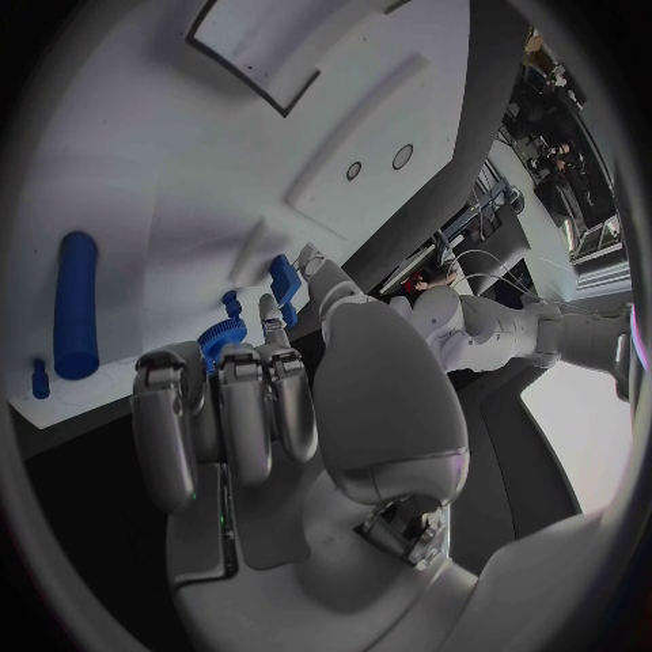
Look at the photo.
(1) Camera distance of the spot at (x=409, y=266)?
Solution: 152.6 cm.
(2) Which is closer to where the photo was taken from, the spot at (x=281, y=155) or the spot at (x=424, y=159)?
Solution: The spot at (x=281, y=155).
(3) How long would a straight line from the spot at (x=413, y=162) to the spot at (x=186, y=328) be?
Solution: 24.1 cm.
